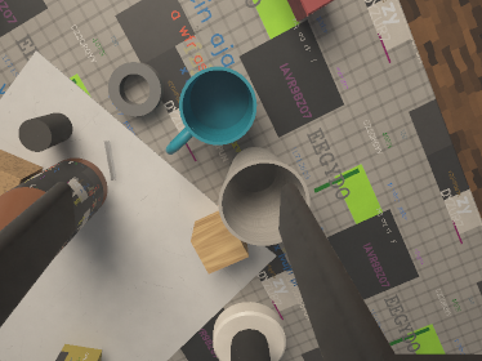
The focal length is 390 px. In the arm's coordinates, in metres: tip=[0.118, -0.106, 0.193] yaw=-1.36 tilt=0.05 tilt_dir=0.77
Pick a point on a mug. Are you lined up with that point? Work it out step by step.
Mug: at (215, 107)
Where the gripper would land: (209, 116)
Offset right in the image ≈ 0.006 m
Offset up in the image ≈ 0.009 m
Image right, in the arm's axes = (cos(yaw), sin(yaw)) = (cos(-1.36), sin(-1.36)) = (0.209, -0.978)
Image up, in the arm's axes = (-sin(yaw), cos(yaw)) = (0.978, 0.209)
Move = offset right × image right + offset up × image up = 0.006 × (0.209, -0.978) + 0.009 × (0.978, 0.209) = (0.010, -0.004) m
Goal = tip + move = (0.118, -0.106) + (0.010, -0.004) = (0.128, -0.110) m
Distance to move = √(0.010² + (-0.004)²) = 0.011 m
Lined up (within 0.02 m)? 0.011 < 0.02, so yes
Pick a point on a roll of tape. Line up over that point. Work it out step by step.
Roll of tape: at (123, 99)
Where the gripper would land: (209, 116)
Offset right in the image ≈ -0.090 m
Offset up in the image ≈ 0.017 m
Image right, in the arm's axes = (cos(yaw), sin(yaw)) = (cos(-1.36), sin(-1.36)) = (0.209, -0.978)
Image up, in the arm's axes = (-sin(yaw), cos(yaw)) = (0.978, 0.209)
Move = offset right × image right + offset up × image up = -0.090 × (0.209, -0.978) + 0.017 × (0.978, 0.209) = (-0.002, 0.092) m
Goal = tip + move = (0.118, -0.106) + (-0.002, 0.092) = (0.116, -0.014) m
Distance to move = √((-0.002)² + 0.092²) = 0.092 m
Lined up before the move (within 0.02 m)? 0.092 ≥ 0.02, so no
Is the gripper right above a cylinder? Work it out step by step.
Cylinder: at (45, 132)
Where the gripper would land: (209, 116)
Offset right in the image ≈ -0.158 m
Offset up in the image ≈ -0.011 m
Image right, in the arm's axes = (cos(yaw), sin(yaw)) = (cos(-1.36), sin(-1.36)) = (0.209, -0.978)
Image up, in the arm's axes = (-sin(yaw), cos(yaw)) = (0.978, 0.209)
Move = offset right × image right + offset up × image up = -0.158 × (0.209, -0.978) + (-0.011) × (0.978, 0.209) = (-0.044, 0.152) m
Goal = tip + move = (0.118, -0.106) + (-0.044, 0.152) = (0.074, 0.046) m
Distance to move = √((-0.044)² + 0.152²) = 0.158 m
Lined up (within 0.02 m)? 0.158 ≥ 0.02, so no
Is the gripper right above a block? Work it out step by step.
Block: at (217, 244)
Where the gripper would land: (209, 116)
Offset right in the image ≈ 0.010 m
Offset up in the image ≈ -0.126 m
Image right, in the arm's axes = (cos(yaw), sin(yaw)) = (cos(-1.36), sin(-1.36)) = (0.209, -0.978)
Image up, in the arm's axes = (-sin(yaw), cos(yaw)) = (0.978, 0.209)
Move = offset right × image right + offset up × image up = 0.010 × (0.209, -0.978) + (-0.126) × (0.978, 0.209) = (-0.121, -0.036) m
Goal = tip + move = (0.118, -0.106) + (-0.121, -0.036) = (-0.003, -0.142) m
Distance to move = √((-0.121)² + (-0.036)²) = 0.126 m
Lined up (within 0.02 m)? 0.126 ≥ 0.02, so no
